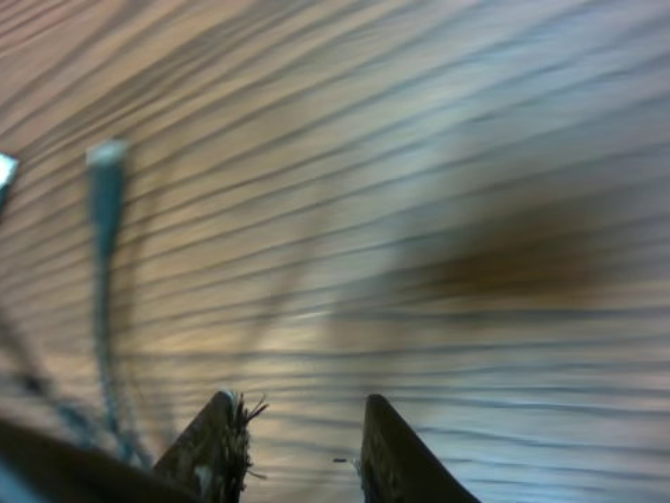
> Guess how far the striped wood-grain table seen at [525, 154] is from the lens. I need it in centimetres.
11.8
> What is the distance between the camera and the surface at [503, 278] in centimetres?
12.4
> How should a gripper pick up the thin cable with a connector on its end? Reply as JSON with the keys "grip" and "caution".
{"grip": "hold the firm connector body gently", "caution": "avoid yanking or sharply bending the thin cable"}
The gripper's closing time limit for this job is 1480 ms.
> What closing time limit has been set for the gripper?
The gripper's closing time limit is 1480 ms.
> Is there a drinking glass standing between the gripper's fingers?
No, there isn't.
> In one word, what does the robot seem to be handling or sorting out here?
Cables
